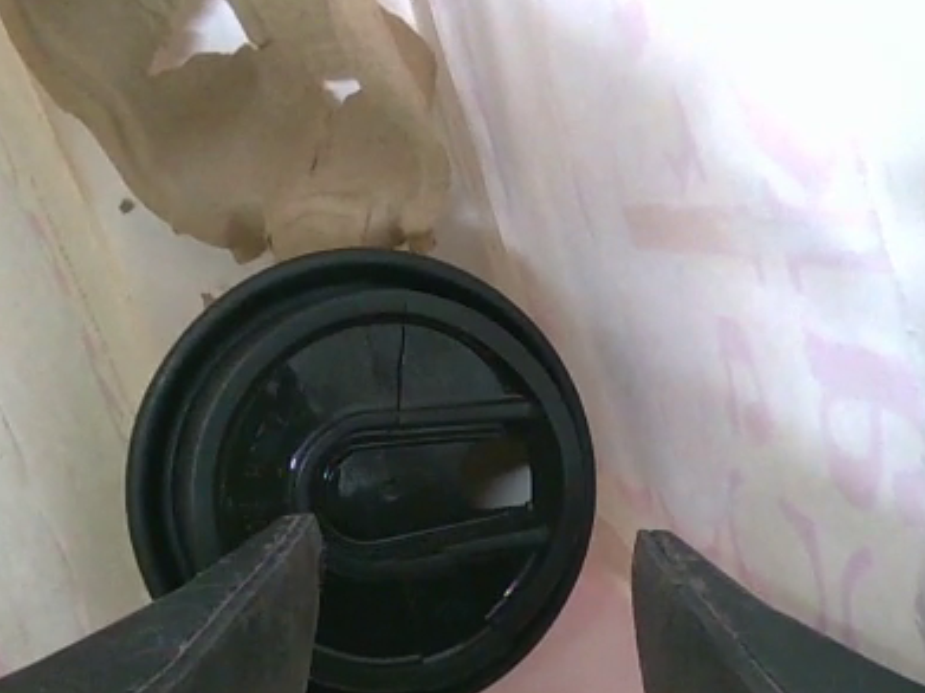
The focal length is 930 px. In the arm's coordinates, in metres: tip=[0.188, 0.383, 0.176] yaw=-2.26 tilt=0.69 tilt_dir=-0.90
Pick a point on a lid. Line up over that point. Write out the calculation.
Lid: at (367, 391)
Where the gripper would land: (447, 498)
Error right in the image ≈ -0.014 m
Error up in the image ≈ 0.021 m
Image right, in the arm's axes = (cos(yaw), sin(yaw)) = (cos(-2.26), sin(-2.26)) = (-0.636, -0.772)
Image up, in the arm's axes = (-sin(yaw), cos(yaw)) = (0.772, -0.636)
Move = error right × image right + error up × image up = -0.014 × (-0.636, -0.772) + 0.021 × (0.772, -0.636) = (0.025, -0.003) m
Target = tip + move = (0.188, 0.383) + (0.025, -0.003) = (0.213, 0.380) m
Distance to move = √(0.025² + (-0.003)²) = 0.025 m
Already lined up (within 0.02 m)? 0.025 ≥ 0.02, so no
